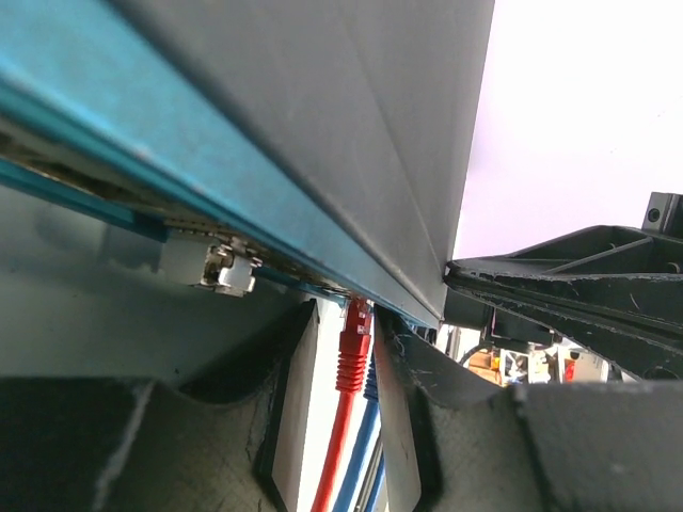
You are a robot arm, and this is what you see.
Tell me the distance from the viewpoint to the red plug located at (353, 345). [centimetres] roughly 15 cm
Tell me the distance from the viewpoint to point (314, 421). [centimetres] roughly 19 cm
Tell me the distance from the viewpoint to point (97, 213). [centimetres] roughly 6 cm
